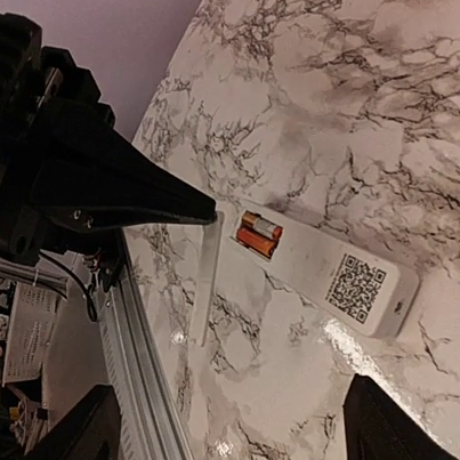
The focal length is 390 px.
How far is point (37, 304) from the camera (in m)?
0.854
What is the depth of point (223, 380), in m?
0.267
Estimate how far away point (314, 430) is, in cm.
18.6
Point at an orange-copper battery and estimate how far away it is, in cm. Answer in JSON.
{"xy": [247, 236], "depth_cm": 26.6}
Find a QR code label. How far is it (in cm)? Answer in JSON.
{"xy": [358, 281], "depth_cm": 17.2}
